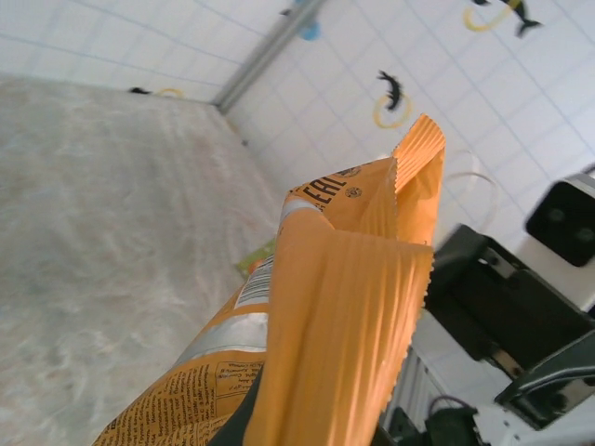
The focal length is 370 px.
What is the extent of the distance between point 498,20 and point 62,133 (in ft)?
2.46

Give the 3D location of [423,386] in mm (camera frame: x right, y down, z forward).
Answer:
(279, 355, 796)

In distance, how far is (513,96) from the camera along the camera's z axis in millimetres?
677

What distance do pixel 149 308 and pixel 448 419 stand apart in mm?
439

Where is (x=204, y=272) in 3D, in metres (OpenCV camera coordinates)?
(-0.130, 0.068, 0.518)

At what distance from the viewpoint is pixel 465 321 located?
9.74 inches

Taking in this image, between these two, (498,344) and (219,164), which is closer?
(498,344)

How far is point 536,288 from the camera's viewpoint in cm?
22.1

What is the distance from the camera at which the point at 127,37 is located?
57.1cm

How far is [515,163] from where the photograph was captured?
699 mm

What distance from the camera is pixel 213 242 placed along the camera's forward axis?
22.49 inches

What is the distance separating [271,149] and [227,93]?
0.17m

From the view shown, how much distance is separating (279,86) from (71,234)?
0.60m

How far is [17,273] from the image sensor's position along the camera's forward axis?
34.0 centimetres

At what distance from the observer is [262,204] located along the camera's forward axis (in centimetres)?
74.7

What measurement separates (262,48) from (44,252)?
0.65 metres

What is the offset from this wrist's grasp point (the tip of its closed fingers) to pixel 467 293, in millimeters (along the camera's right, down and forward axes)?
(116, 14, 154)

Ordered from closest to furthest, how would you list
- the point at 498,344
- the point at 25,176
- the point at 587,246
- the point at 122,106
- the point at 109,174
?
1. the point at 587,246
2. the point at 498,344
3. the point at 25,176
4. the point at 109,174
5. the point at 122,106

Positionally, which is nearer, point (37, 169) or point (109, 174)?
point (37, 169)

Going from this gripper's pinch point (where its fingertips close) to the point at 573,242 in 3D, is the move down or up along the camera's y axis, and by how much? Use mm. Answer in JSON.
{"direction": "up", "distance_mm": 22}

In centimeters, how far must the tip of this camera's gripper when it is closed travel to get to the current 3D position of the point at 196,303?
40.8

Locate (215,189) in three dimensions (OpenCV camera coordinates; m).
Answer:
(-0.146, -0.064, 0.658)

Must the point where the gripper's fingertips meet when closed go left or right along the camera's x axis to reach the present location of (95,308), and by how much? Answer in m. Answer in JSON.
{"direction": "left", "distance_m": 0.210}

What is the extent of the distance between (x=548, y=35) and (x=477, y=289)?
0.63 metres

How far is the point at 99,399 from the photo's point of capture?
32.9cm

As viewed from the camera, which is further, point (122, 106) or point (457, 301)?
point (122, 106)

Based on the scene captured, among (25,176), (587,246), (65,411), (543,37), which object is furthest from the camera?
(543,37)
